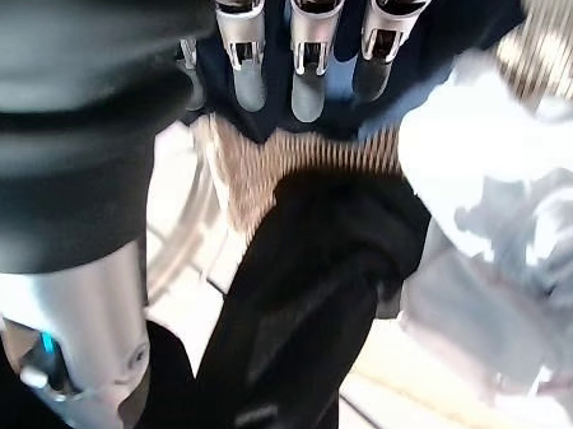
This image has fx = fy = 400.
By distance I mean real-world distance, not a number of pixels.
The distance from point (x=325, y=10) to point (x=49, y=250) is 12.0 centimetres.
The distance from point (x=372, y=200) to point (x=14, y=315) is 28.1 centimetres.
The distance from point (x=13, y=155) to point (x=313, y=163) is 32.9 centimetres.
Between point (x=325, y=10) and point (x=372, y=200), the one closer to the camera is point (x=325, y=10).
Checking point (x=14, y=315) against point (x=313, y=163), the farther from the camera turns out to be point (x=313, y=163).
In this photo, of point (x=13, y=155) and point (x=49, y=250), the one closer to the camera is point (x=13, y=155).
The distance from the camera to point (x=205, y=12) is 6.9 centimetres.
